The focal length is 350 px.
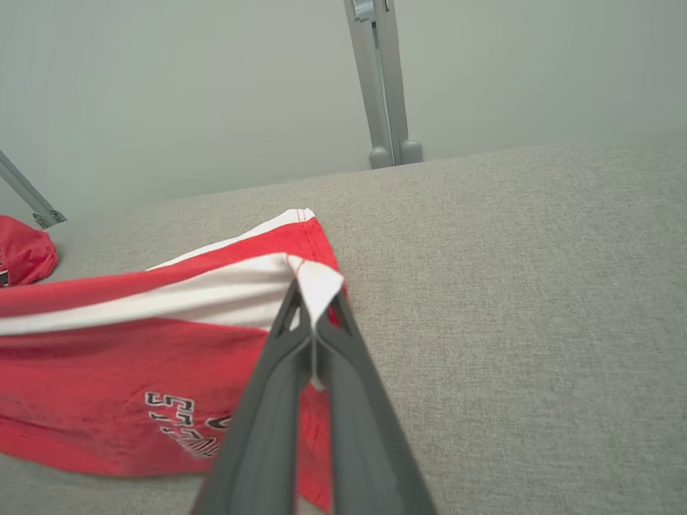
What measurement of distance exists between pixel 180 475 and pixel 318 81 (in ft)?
1.969

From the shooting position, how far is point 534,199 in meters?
0.314

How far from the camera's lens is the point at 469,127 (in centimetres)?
64.4

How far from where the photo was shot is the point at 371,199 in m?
0.363

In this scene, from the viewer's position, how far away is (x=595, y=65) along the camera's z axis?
55.7 centimetres

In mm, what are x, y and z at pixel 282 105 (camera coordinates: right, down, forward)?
(-113, -283, 642)

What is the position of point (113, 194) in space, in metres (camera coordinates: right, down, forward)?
(-0.587, -0.161, 0.833)

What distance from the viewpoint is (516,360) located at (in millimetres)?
219

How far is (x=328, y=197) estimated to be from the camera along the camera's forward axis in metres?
0.385

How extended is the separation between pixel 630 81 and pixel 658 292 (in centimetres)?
50.3

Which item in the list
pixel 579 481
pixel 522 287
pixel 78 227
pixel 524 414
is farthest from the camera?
pixel 78 227

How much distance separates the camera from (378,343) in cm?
24.0

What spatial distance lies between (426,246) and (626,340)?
0.445 feet

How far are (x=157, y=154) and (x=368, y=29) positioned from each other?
50.3 cm

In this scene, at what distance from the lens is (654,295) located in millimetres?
234

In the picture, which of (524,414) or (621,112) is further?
(621,112)

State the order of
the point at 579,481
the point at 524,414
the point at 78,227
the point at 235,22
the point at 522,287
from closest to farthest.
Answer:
the point at 579,481
the point at 524,414
the point at 522,287
the point at 78,227
the point at 235,22

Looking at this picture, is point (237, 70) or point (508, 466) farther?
point (237, 70)

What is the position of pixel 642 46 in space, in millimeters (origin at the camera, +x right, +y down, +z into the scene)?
(430, -304, 532)

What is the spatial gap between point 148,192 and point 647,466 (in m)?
0.930

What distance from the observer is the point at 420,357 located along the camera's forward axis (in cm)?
23.0

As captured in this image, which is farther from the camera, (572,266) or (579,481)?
(572,266)

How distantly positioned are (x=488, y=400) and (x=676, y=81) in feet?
2.125
